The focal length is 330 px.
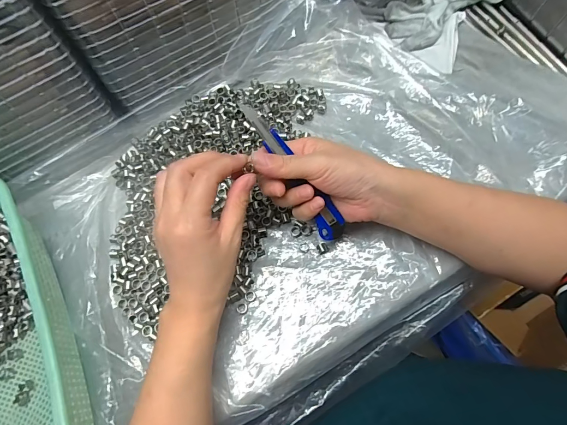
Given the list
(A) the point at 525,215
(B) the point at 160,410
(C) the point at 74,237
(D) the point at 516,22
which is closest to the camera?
(B) the point at 160,410

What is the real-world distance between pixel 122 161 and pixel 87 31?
5.13 inches

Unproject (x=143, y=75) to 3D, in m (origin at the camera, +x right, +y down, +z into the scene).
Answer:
(-0.149, -0.145, 0.348)

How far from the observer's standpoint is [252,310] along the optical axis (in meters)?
0.317

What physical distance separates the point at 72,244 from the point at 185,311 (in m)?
0.190

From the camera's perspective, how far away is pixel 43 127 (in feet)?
1.054

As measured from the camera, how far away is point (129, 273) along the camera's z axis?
32.8cm

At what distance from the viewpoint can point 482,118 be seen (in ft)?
1.177

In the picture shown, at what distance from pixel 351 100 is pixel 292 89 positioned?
2.78 inches

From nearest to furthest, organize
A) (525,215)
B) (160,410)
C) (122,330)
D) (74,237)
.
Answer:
(160,410) < (525,215) < (122,330) < (74,237)

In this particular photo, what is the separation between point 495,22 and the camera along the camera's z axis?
1.368 feet

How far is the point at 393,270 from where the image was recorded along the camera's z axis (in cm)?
32.5

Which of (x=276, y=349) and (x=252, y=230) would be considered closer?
(x=276, y=349)

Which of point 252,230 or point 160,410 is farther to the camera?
point 252,230

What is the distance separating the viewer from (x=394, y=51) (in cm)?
39.7

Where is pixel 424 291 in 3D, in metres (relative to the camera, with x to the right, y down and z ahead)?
(0.136, 0.077, 0.317)

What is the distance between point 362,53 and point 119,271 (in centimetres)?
36.5

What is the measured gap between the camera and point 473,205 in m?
0.280

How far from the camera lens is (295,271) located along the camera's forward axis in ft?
1.081

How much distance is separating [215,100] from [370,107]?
0.181 metres

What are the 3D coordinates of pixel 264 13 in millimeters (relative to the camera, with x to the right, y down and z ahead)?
(-21, -216, 362)

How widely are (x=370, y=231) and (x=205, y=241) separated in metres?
0.180

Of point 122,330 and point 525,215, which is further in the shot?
point 122,330
